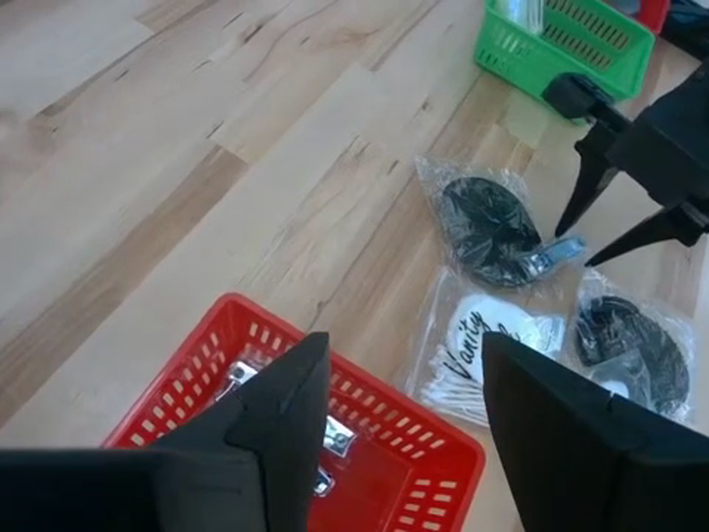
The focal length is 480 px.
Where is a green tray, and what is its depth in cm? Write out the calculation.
Location: (594, 43)
Endpoints: (476, 50), (650, 50)
Span in the image = 650 - 476 = 174 px
Actual span: about 16.3 cm
Depth = focal length * actual span / span in the image = 480 * 16.3 / 174 = 45.0 cm
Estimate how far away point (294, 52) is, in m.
0.401
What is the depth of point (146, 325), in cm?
27.5
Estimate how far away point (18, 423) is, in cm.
23.8
